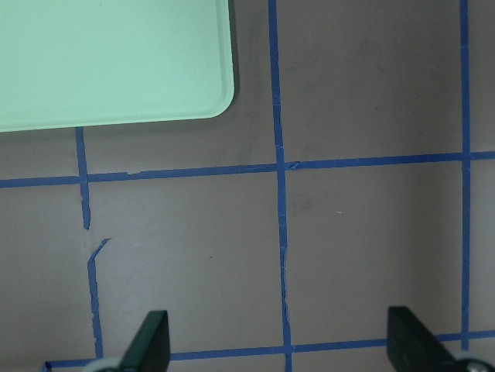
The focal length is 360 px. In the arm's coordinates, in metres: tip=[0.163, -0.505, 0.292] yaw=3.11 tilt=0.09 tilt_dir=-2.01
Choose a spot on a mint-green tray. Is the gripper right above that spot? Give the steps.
Mint-green tray: at (108, 63)
Spot straight below the gripper: (252, 227)
Error right in the picture ≈ -0.169 m
Error up in the picture ≈ 0.204 m
Picture right, in the arm's axes = (cos(yaw), sin(yaw)) = (cos(3.11), sin(3.11)) = (-1.000, 0.032)
Picture up, in the arm's axes = (-sin(yaw), cos(yaw)) = (-0.032, -1.000)
Move = error right × picture right + error up × picture up = -0.169 × (-1.000, 0.032) + 0.204 × (-0.032, -1.000) = (0.162, -0.209) m
Goal = tip + move = (0.163, -0.505) + (0.162, -0.209) = (0.325, -0.714) m
Distance to move = √(0.162² + (-0.209)²) = 0.264 m
Lined up (within 0.02 m)? 0.264 ≥ 0.02, so no
